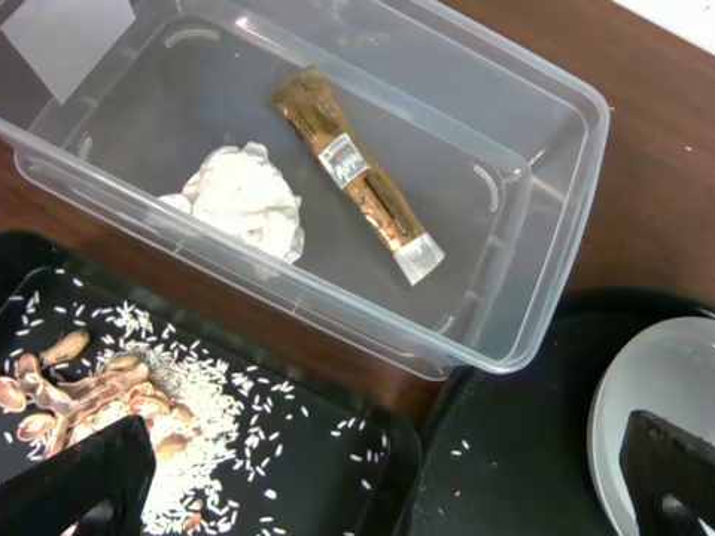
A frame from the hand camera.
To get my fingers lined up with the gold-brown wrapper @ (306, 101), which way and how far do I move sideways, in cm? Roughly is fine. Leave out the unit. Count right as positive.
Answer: -6
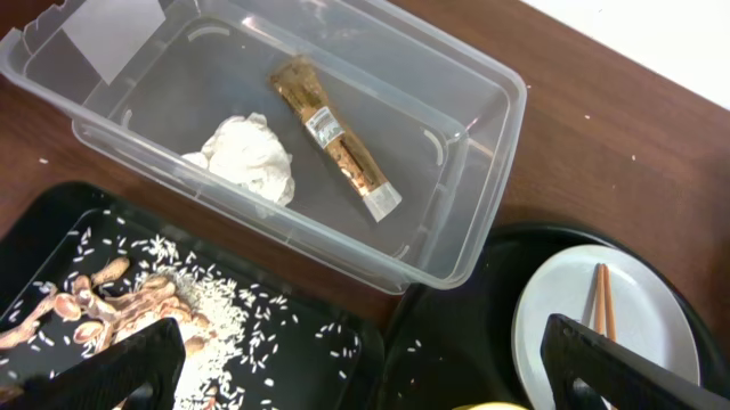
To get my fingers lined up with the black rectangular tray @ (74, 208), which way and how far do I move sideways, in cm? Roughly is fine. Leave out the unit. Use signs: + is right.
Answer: -22
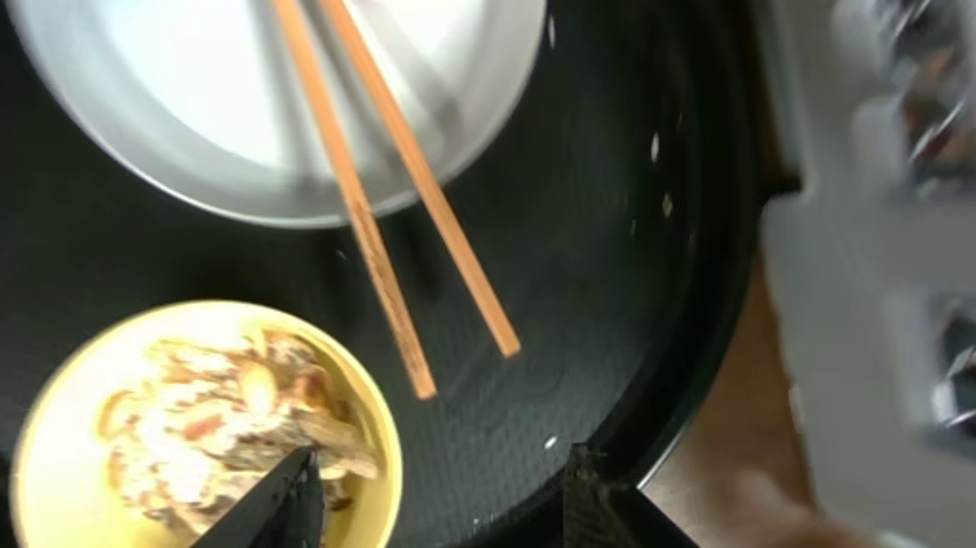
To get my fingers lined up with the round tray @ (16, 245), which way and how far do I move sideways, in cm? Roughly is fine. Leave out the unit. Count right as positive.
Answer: -16
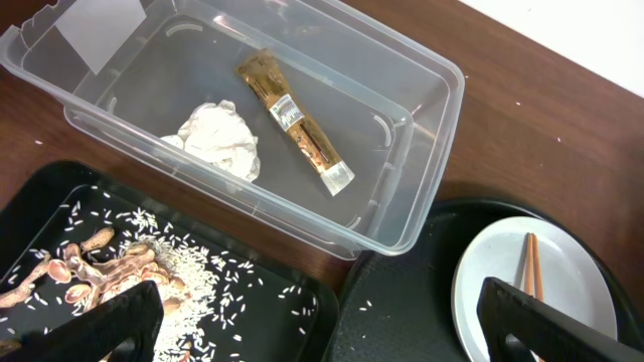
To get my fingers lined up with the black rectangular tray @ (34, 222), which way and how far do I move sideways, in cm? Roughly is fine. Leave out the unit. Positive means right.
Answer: -24
